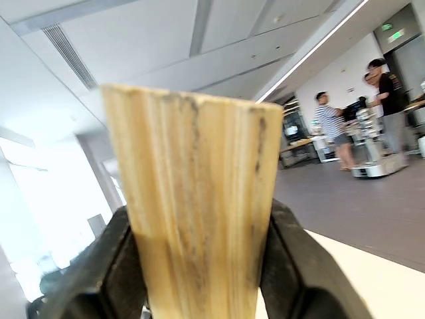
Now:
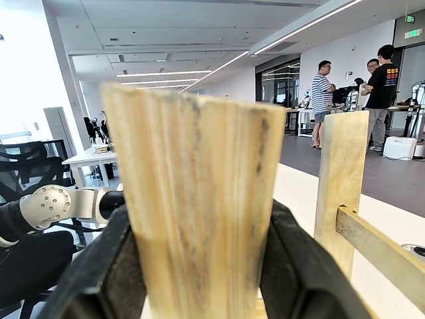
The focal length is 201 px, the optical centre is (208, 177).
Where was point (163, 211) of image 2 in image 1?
moved
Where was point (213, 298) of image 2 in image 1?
moved
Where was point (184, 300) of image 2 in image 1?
moved
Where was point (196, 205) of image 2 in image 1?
moved
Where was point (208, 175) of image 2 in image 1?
moved
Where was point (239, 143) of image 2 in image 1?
moved
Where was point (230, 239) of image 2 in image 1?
moved
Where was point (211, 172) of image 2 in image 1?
moved
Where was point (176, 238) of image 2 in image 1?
moved
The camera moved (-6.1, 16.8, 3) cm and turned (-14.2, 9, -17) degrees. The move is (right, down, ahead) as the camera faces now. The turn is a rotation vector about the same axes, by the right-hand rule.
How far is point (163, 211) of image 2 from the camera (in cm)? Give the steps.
In image 1: it moved, so can't triangulate
Depth ≈ 6.2 cm
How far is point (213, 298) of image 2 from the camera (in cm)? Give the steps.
In image 1: it moved, so can't triangulate
Depth ≈ 7.2 cm
